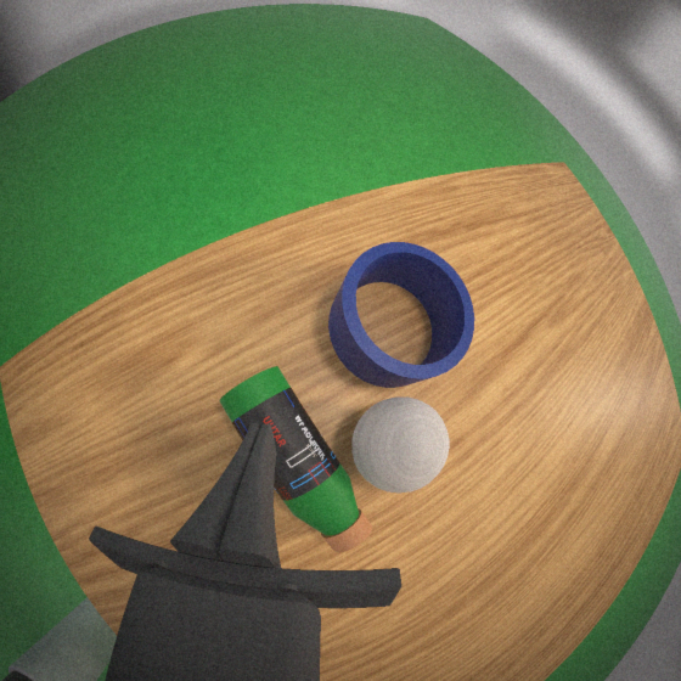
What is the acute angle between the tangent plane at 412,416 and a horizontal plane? 37 degrees
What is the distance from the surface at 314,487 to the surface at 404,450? 5 cm
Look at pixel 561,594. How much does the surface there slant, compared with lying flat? 0 degrees
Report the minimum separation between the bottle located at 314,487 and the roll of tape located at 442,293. 4 cm
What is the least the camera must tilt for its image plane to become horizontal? 19 degrees
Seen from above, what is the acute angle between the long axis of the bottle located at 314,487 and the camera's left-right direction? 57 degrees
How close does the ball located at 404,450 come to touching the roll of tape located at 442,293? 1 cm
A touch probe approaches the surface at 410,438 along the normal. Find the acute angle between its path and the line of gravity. 17 degrees
